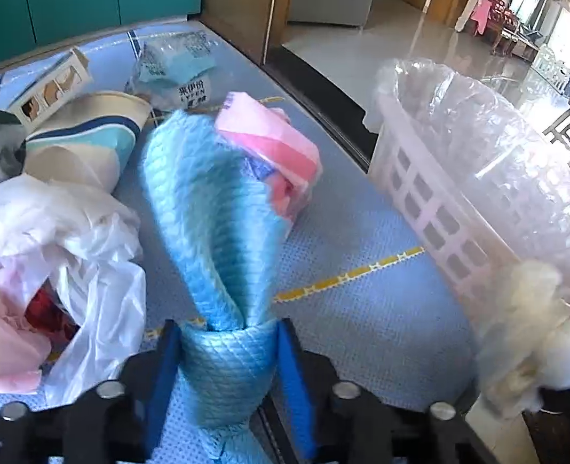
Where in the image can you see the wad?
(549, 347)

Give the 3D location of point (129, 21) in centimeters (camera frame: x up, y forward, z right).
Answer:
(103.0, 120.3, -68.6)

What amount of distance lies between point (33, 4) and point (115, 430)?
63.93 inches

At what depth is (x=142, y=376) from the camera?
7.5 cm

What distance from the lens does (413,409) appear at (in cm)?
15.0

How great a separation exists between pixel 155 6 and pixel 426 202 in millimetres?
1638

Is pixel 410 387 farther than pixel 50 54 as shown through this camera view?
No

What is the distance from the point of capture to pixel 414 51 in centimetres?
187.7

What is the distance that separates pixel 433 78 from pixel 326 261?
0.252 metres

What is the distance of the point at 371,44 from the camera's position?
66.59 inches

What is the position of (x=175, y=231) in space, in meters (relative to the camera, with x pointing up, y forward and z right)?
(0.000, 0.109, -0.038)

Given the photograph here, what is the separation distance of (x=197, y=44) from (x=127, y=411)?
0.254 m

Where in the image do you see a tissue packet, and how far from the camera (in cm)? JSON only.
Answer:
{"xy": [175, 64], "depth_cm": 21.2}

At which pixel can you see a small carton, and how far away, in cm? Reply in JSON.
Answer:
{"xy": [53, 85], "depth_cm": 14.6}

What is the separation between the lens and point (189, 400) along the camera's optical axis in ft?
0.371

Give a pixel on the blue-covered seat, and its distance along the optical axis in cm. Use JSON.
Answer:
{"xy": [357, 320], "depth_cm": 17.3}

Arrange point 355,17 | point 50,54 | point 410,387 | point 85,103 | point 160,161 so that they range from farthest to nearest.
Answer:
point 355,17 > point 50,54 > point 85,103 > point 410,387 > point 160,161

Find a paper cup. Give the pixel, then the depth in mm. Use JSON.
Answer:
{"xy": [84, 138], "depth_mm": 160}

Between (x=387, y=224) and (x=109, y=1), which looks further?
(x=109, y=1)

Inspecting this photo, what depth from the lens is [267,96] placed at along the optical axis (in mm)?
281

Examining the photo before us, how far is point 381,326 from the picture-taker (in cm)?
17.3

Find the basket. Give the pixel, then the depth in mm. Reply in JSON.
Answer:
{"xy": [442, 202], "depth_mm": 169}

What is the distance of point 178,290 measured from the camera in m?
0.162
